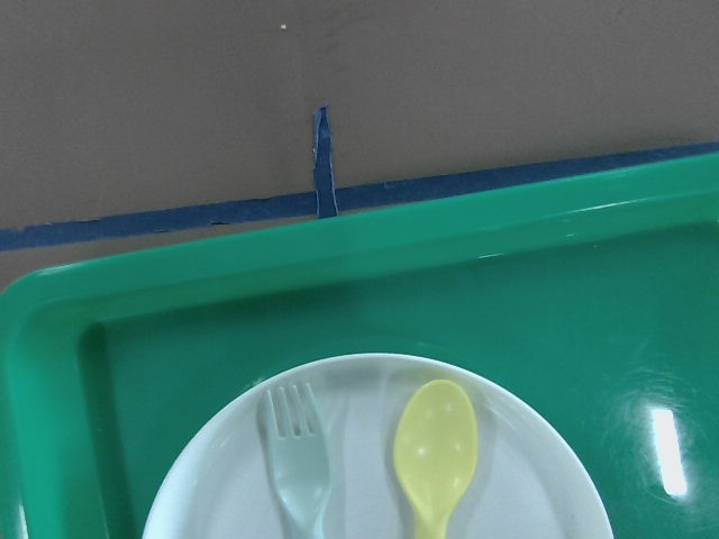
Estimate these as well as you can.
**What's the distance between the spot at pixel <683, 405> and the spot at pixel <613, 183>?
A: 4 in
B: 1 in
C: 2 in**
A

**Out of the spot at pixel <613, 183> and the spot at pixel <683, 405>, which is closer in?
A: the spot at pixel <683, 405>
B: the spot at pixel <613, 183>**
B

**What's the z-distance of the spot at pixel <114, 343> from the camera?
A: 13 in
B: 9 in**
B

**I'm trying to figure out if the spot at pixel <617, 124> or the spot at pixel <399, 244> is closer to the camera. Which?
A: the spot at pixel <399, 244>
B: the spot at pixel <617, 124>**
A

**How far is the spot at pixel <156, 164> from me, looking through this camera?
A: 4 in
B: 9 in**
B

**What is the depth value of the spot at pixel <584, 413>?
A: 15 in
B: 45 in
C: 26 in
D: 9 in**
D

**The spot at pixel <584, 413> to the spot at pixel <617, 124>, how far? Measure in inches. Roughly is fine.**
5 in.

